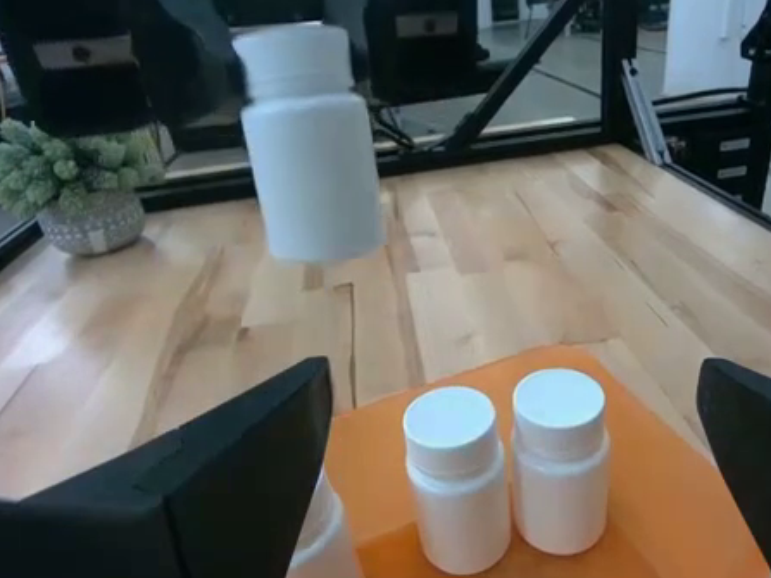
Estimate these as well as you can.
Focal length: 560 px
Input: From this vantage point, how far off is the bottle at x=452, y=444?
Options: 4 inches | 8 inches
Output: 8 inches
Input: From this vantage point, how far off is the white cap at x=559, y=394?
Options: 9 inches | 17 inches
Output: 9 inches
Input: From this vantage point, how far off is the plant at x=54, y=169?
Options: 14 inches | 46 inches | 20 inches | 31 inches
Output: 20 inches
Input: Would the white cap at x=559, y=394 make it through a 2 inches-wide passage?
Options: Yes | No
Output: Yes
